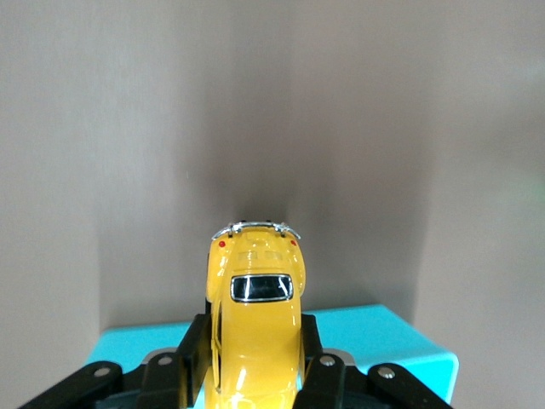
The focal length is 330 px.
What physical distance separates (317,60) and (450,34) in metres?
0.14

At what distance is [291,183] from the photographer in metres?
0.31

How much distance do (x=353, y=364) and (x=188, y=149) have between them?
0.21 metres

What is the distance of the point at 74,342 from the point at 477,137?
17.77 inches

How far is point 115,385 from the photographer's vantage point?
107mm

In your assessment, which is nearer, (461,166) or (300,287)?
(300,287)

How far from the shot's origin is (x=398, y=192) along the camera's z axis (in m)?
0.35

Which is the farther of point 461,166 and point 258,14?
point 461,166

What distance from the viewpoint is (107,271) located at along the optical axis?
0.29 meters

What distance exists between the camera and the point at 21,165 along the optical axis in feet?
0.82

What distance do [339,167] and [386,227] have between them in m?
0.09

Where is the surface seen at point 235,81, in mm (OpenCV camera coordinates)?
(-33, -106, 276)

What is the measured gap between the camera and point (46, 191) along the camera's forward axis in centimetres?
25.9

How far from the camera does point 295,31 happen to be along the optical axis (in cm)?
27.9

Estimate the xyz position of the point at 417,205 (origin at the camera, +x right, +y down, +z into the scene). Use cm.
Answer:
(15.5, -0.3, 35.7)

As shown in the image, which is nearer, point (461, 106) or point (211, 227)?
point (211, 227)

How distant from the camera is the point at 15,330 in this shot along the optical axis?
0.916 ft
